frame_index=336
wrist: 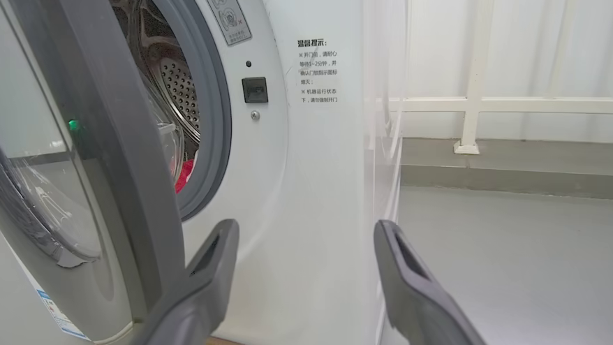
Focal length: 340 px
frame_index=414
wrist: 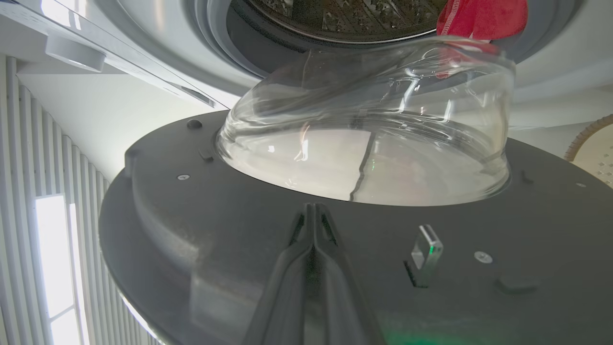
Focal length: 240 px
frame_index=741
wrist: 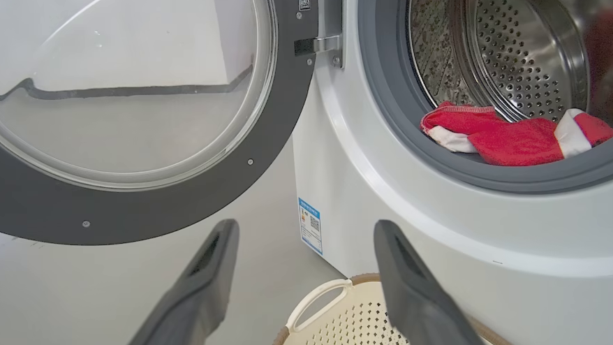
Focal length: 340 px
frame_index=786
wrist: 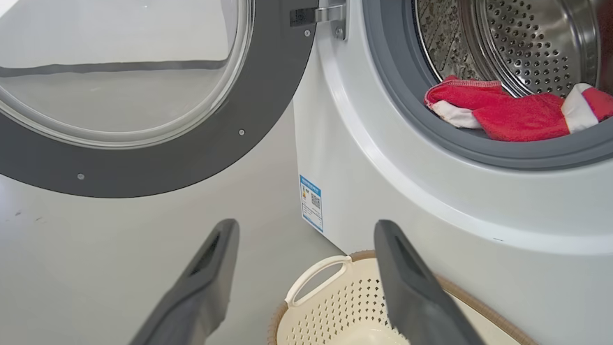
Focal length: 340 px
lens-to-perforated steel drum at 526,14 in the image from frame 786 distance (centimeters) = 57.1
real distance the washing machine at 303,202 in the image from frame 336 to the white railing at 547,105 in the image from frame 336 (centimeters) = 90.6
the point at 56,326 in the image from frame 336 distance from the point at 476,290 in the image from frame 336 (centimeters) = 83.4
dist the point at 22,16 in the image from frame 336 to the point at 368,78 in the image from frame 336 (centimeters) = 20.0
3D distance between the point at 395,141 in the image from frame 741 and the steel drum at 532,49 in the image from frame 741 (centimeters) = 35.7
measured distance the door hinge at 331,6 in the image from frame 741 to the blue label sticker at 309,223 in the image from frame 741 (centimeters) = 38.1
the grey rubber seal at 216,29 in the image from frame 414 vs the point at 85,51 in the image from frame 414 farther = point at 85,51 in the image from frame 414
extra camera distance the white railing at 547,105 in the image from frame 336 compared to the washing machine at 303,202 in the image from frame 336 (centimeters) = 60.9
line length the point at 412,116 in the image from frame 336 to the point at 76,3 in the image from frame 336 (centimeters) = 102.6
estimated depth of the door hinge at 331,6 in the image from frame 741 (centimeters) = 41.7
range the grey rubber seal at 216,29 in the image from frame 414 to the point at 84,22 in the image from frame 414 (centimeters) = 10.0
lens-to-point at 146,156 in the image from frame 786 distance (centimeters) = 39.1
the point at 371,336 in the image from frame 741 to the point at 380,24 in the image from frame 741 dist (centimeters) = 42.5
